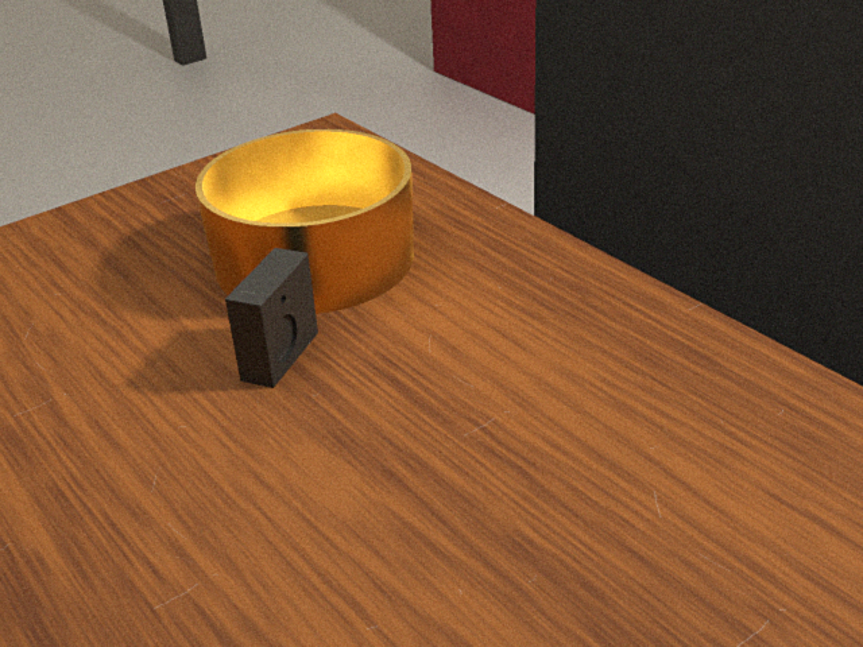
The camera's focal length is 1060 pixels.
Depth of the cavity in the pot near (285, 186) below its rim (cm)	6.1
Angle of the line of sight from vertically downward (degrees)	56
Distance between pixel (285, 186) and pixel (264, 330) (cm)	21.7
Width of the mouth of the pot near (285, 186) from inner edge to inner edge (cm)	14.1
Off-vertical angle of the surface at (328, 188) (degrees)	2
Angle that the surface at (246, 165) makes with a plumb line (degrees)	2
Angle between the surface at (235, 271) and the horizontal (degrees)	88
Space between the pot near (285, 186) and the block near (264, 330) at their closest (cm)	1.3
